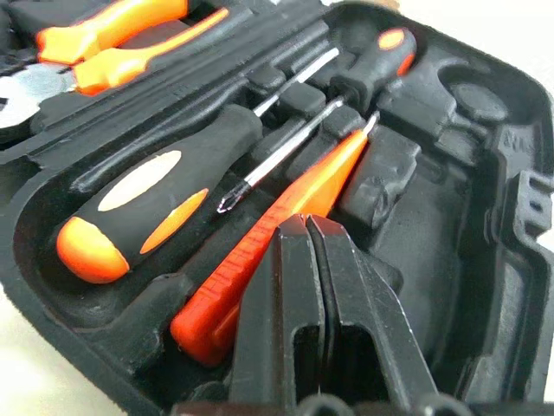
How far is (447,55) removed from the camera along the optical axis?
0.191 metres

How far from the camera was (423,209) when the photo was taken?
141 mm

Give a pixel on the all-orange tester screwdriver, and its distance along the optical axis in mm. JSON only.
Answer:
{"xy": [248, 245], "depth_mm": 95}

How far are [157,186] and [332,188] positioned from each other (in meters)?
0.056

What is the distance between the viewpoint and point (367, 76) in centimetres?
16.0

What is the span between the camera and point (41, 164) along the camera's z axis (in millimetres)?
94

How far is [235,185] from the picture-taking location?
4.64 inches

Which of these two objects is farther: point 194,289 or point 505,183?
point 505,183

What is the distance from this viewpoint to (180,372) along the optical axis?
8.6 centimetres

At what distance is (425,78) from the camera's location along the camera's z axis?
0.173 m

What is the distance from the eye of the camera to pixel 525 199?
0.401 feet

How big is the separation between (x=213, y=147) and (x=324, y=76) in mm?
85

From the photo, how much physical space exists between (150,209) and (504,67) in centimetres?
20.5

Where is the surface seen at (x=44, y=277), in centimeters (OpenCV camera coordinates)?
(-5.9, 1.7, 8.7)

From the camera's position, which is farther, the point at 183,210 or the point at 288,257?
the point at 183,210

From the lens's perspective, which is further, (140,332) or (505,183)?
(505,183)

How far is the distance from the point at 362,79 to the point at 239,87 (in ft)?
0.191

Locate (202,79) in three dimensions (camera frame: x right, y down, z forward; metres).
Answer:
(-0.028, -0.049, 0.129)
